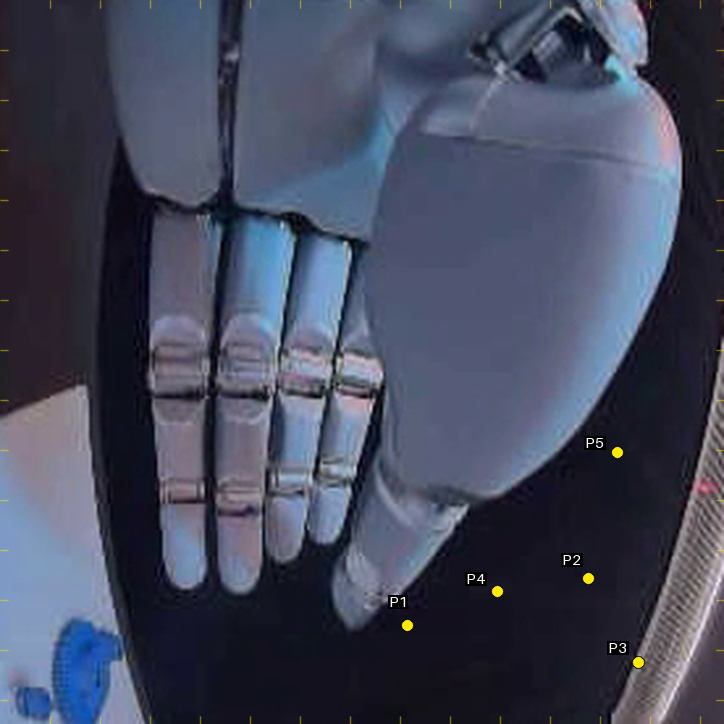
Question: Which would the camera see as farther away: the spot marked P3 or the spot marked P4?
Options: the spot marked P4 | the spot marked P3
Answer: the spot marked P3

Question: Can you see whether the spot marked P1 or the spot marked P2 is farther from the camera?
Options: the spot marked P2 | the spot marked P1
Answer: the spot marked P2

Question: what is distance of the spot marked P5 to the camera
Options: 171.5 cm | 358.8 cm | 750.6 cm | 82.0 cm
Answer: 82.0 cm

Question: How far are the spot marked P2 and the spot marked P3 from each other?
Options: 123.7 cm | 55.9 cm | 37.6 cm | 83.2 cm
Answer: 83.2 cm

